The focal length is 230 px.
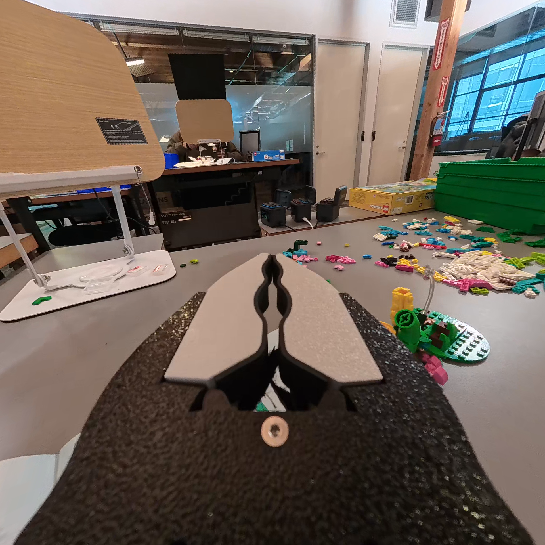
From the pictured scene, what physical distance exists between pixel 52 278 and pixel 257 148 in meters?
2.507

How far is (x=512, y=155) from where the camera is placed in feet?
5.062

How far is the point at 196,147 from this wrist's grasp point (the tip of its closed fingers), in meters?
1.851

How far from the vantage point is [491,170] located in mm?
503

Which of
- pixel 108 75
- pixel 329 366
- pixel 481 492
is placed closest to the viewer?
pixel 481 492

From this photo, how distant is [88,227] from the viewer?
5.886 feet

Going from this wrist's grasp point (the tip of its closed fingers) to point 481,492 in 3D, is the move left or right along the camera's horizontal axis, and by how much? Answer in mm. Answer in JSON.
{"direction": "right", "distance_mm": 40}

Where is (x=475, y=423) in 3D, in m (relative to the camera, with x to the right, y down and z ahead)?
(0.138, 0.103, 0.155)

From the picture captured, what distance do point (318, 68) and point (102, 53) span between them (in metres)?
4.347

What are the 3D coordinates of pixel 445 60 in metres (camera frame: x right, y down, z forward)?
(2.075, -2.545, 2.743)

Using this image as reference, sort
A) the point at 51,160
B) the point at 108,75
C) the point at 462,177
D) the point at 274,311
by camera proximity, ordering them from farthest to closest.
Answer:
the point at 462,177 > the point at 108,75 > the point at 51,160 > the point at 274,311

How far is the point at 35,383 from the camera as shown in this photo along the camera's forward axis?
20.8cm

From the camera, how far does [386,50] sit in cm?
373.7

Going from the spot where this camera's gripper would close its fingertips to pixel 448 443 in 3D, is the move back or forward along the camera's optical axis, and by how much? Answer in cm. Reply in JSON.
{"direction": "back", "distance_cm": 9.3}

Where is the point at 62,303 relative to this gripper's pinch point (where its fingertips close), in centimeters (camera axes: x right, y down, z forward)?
(-29.7, 5.3, 17.9)

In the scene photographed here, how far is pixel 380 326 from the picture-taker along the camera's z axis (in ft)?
0.265

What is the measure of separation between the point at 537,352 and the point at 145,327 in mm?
393

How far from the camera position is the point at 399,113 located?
427.3cm

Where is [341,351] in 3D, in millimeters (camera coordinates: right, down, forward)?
(22, 25, 72)

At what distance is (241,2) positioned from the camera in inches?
114.48

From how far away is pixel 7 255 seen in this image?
0.445 metres

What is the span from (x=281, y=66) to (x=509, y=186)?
4139 millimetres

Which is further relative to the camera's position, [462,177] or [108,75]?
[462,177]

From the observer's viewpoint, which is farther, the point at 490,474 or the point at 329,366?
the point at 490,474

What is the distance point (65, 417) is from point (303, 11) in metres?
4.794

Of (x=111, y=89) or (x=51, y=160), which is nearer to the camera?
(x=51, y=160)
